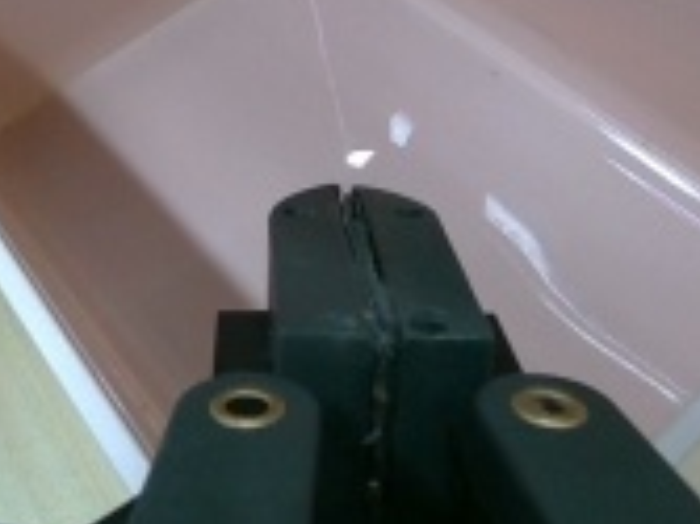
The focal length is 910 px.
Of the spot at pixel 102,85 and the spot at pixel 438,316, which has the smaller depth?
The spot at pixel 438,316
Find the depth of the spot at pixel 463,375. Measure in cm.
8.1 centimeters
Along the viewing direction, how far away is the spot at pixel 630,479 in cm?
6.6 centimeters
The spot at pixel 329,23 vs the spot at pixel 593,10: is the first one nearer the camera? Reply YES or NO.
NO
Distance, the spot at pixel 563,94 to the spot at pixel 329,23 in cm?
7.7 centimeters
